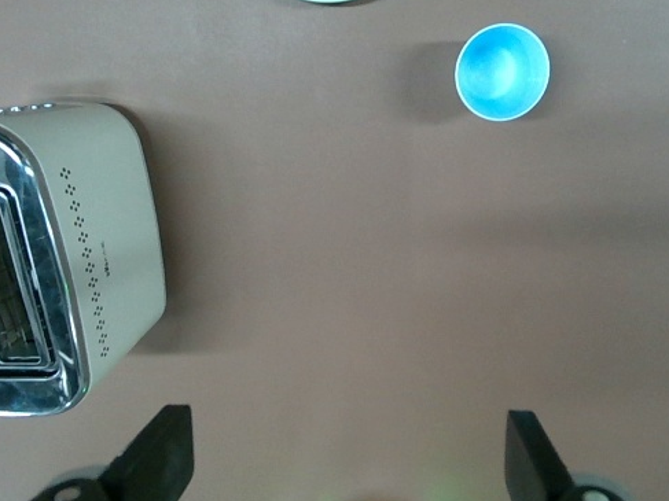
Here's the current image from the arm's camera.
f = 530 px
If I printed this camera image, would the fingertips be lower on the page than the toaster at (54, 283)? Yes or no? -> yes
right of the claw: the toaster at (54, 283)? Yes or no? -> no
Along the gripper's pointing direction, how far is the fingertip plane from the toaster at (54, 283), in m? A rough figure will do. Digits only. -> 0.25
